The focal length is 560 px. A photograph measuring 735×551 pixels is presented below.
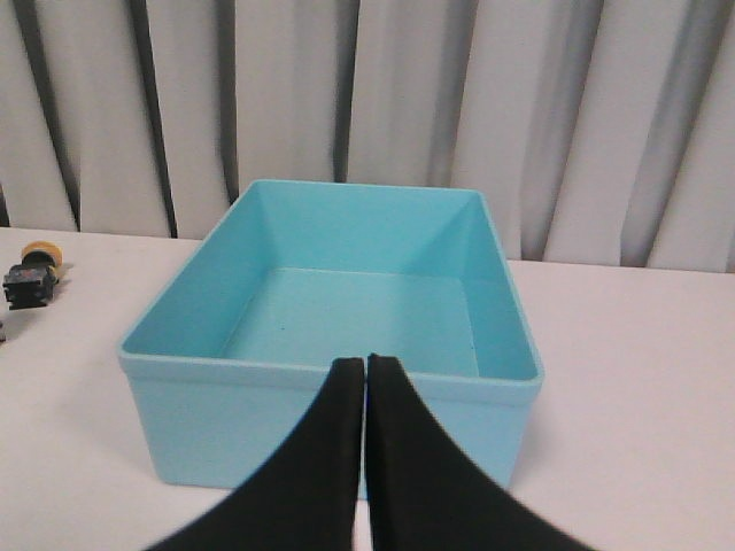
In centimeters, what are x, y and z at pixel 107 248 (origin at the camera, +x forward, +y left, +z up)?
(67.4, 30.4, 1.6)

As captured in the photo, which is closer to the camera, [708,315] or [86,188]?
[708,315]

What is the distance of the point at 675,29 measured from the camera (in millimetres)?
533

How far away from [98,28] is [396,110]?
316 mm

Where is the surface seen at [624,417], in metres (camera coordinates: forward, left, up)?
(0.445, -0.203, -0.121)

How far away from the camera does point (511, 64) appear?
0.560 m

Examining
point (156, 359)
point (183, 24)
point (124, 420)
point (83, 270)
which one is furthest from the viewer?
point (83, 270)

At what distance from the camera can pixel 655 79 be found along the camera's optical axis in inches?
21.74

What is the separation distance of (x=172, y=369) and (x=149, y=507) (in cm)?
10.5

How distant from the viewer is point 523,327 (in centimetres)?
35.6

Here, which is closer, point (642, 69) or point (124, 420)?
point (124, 420)

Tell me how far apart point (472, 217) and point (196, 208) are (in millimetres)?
328

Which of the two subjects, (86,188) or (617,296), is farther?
(86,188)

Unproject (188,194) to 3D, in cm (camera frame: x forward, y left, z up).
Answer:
(67.2, 20.7, 8.0)

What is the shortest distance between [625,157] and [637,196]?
6.6 centimetres

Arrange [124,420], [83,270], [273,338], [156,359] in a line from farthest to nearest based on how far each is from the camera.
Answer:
[83,270]
[273,338]
[124,420]
[156,359]

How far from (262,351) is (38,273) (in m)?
0.243

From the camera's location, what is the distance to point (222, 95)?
0.624 m

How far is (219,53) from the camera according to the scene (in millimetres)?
604

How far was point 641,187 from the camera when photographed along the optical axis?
629mm

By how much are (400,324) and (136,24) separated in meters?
0.416

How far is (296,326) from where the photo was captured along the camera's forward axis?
530mm

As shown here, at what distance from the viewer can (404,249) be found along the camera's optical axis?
62.2 centimetres
